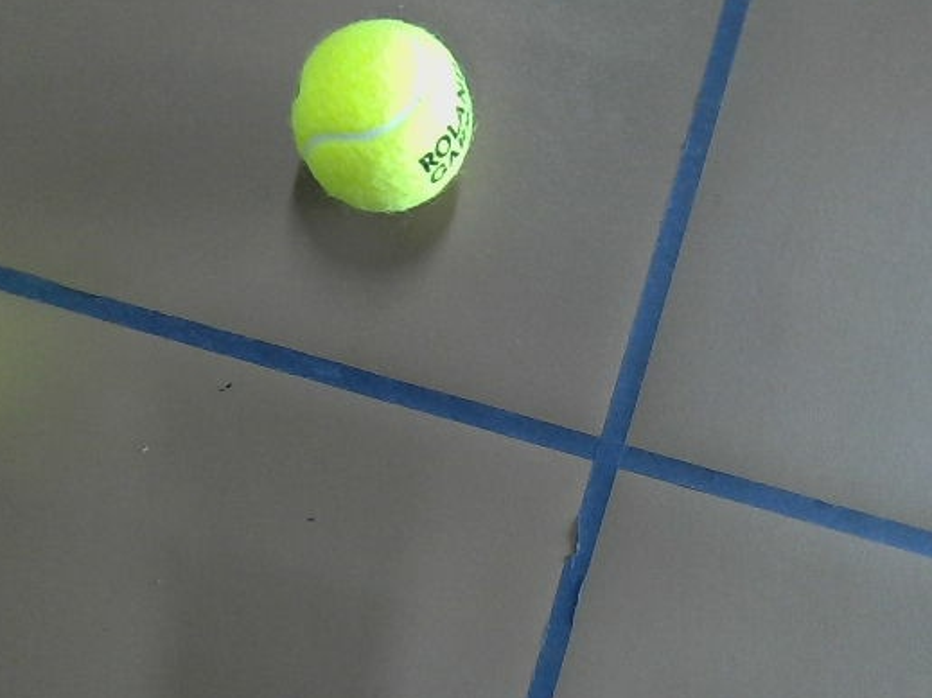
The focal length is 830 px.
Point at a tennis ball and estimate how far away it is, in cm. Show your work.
Location: (381, 112)
Edge pixels: (382, 20), (382, 210)
Apparent size = 210 - 20 = 190 px
Physical size ≈ 6.5 cm
Depth = focal length * physical size / apparent size = 830 * 6.5 / 190 = 28.4 cm
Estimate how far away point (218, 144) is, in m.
0.35
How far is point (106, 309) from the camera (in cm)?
34.7
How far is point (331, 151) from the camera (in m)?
0.29
